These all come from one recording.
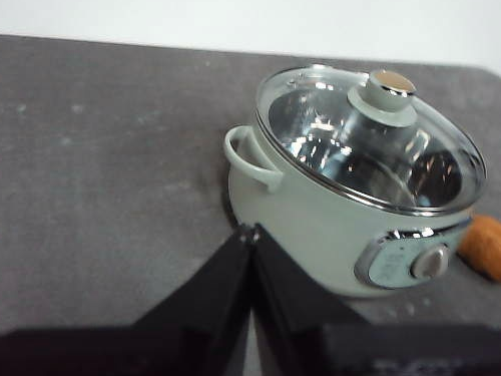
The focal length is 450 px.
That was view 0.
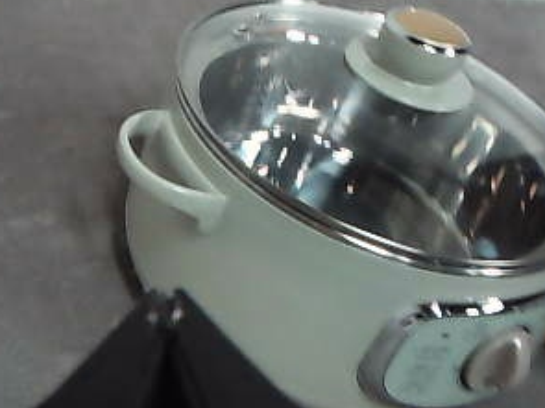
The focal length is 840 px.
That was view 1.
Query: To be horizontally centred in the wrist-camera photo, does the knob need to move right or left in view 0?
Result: left
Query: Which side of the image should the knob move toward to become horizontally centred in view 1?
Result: left
